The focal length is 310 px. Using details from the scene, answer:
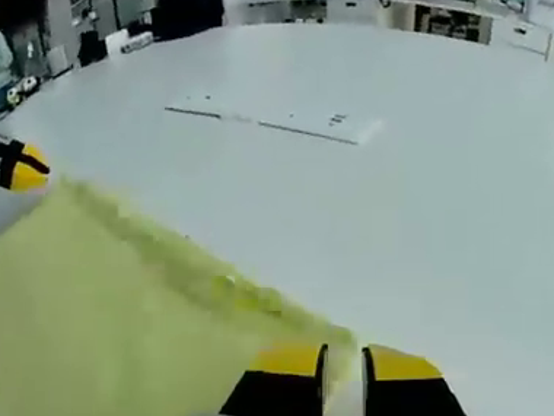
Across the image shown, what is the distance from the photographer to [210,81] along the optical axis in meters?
0.485

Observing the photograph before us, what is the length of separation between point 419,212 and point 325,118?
16.4cm

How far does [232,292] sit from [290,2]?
3151mm

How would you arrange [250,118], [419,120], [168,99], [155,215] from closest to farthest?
[155,215] → [419,120] → [250,118] → [168,99]

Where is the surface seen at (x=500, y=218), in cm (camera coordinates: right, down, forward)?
(16.0, 0.9, 18.0)

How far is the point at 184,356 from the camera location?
14.4 cm

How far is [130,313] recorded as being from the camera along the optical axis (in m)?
0.169

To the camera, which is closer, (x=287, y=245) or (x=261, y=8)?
(x=287, y=245)

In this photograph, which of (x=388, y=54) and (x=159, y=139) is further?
(x=388, y=54)

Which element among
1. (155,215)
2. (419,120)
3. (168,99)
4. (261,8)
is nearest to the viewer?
(155,215)

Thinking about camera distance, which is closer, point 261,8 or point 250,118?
point 250,118

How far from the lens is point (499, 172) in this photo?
0.216m

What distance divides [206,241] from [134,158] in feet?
0.589

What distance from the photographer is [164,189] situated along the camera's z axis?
0.272 m

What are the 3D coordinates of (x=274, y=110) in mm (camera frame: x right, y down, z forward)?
(-5, -116, 357)

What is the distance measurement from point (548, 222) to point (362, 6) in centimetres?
216.0

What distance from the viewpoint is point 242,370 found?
136mm

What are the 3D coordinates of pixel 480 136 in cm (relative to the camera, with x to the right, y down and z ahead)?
(20.6, -7.4, 26.1)

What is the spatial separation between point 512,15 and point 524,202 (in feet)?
6.576

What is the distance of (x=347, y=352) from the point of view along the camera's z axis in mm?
139

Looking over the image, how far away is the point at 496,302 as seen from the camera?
0.448 ft

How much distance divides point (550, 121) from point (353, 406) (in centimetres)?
40.4

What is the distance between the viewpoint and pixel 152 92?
50.4 centimetres
